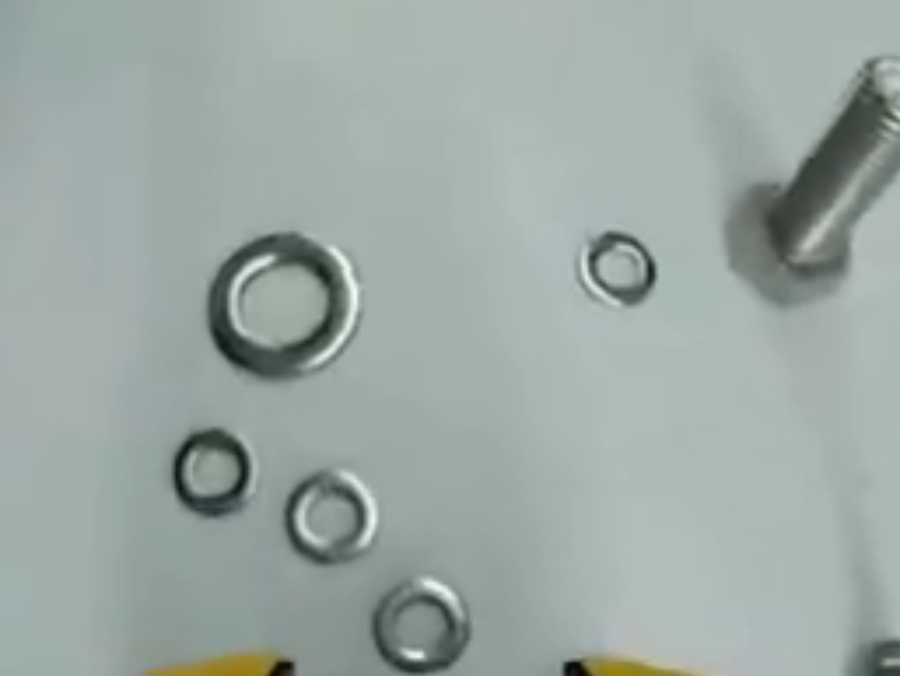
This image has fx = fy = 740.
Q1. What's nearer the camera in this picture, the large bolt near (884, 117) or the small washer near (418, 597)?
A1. The large bolt.

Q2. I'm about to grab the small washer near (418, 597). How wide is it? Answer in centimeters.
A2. 1.9cm.

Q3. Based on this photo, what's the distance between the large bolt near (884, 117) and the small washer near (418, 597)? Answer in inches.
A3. 5.2in.

